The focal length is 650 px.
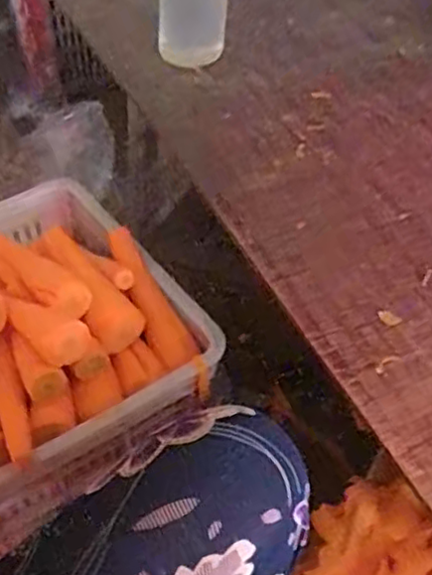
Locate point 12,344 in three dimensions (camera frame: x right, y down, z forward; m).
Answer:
(-0.195, 0.054, 0.600)

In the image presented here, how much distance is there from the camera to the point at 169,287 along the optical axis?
2.377 ft

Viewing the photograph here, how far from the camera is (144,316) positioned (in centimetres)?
67.9

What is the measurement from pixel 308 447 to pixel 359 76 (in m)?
0.445

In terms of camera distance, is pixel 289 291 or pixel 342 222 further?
pixel 342 222

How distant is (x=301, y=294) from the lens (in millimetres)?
594

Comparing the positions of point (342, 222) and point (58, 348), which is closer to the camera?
point (58, 348)

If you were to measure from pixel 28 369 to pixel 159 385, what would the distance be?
0.130 metres

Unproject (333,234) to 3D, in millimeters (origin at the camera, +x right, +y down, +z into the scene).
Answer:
(107, -45, 657)

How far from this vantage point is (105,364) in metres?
0.624

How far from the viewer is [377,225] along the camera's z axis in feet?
2.200

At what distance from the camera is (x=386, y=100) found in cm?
83.0

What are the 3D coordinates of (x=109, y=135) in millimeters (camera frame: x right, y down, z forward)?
(-186, -252, 1149)

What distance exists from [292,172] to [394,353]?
245mm

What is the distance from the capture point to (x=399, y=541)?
0.506 m

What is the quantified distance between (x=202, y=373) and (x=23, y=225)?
35.1 cm

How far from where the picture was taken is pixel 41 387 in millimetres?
579

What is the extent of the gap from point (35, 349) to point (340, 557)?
12.53 inches

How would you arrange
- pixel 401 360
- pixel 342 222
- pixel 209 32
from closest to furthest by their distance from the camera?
pixel 401 360, pixel 342 222, pixel 209 32

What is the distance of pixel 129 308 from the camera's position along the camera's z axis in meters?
0.669

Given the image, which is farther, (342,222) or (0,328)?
(342,222)

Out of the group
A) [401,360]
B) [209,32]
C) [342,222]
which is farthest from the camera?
[209,32]

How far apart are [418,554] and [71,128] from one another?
96.2 centimetres
